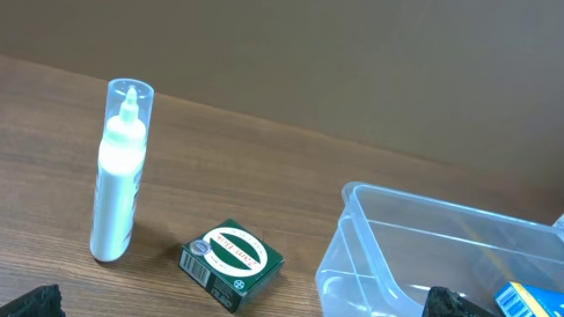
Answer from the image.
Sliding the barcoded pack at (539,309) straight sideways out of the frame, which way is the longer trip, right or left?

left

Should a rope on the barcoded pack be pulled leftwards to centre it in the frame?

yes

